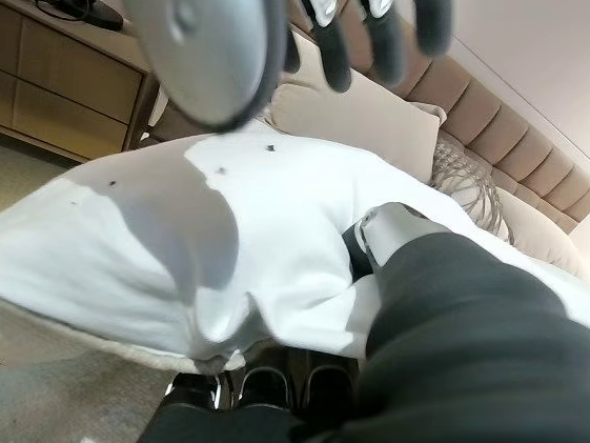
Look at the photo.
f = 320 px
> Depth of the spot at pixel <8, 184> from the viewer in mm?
672
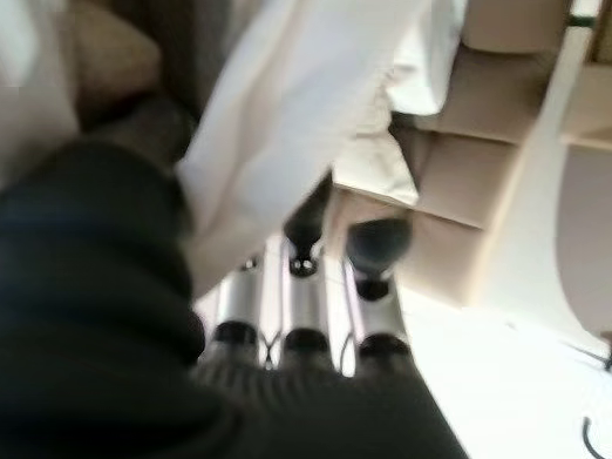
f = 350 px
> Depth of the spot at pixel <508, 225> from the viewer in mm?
911
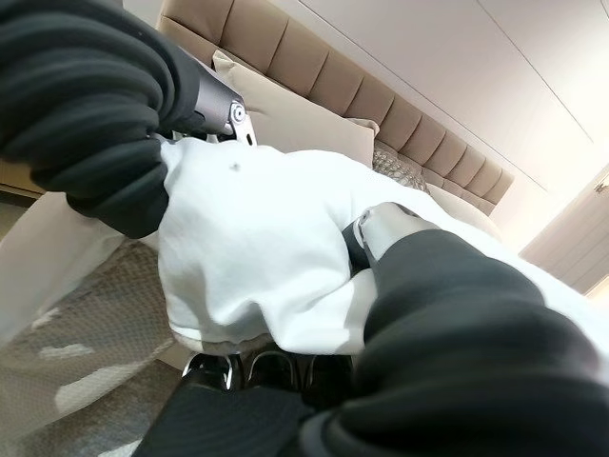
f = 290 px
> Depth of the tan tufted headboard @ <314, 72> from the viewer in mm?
1088
